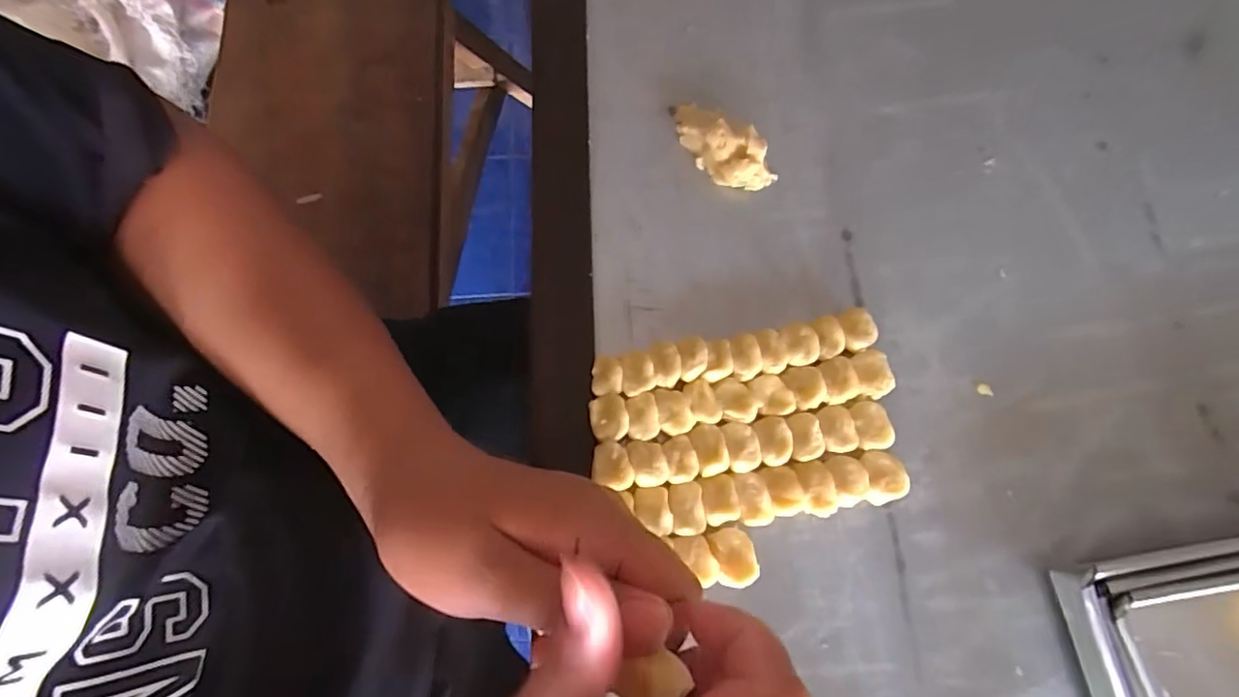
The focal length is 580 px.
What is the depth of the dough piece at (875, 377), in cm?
31.0
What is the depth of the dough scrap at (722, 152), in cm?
34.8
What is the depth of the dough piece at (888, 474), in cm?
29.8
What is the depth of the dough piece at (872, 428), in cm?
30.4
